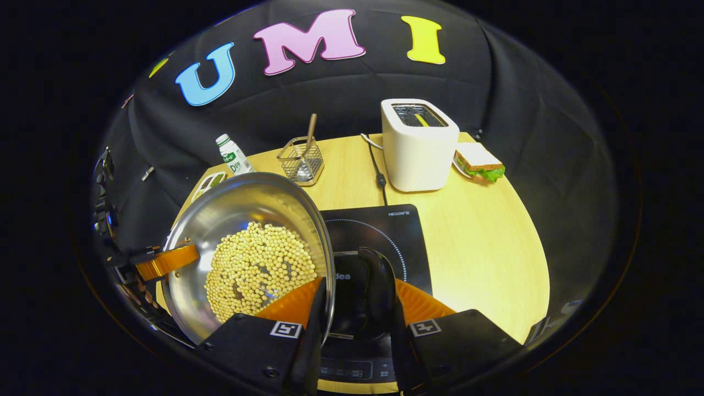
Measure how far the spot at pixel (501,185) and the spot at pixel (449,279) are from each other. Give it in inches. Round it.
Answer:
13
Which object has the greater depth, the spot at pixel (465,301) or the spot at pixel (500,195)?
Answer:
spot at pixel (500,195)
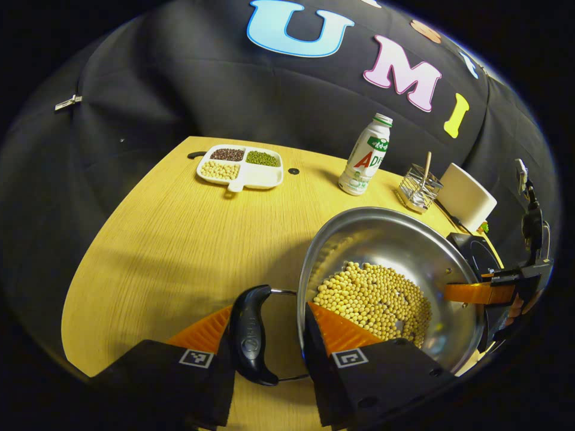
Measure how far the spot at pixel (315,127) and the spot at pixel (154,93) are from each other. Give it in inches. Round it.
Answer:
20
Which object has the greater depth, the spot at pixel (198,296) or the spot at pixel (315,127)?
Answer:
spot at pixel (315,127)
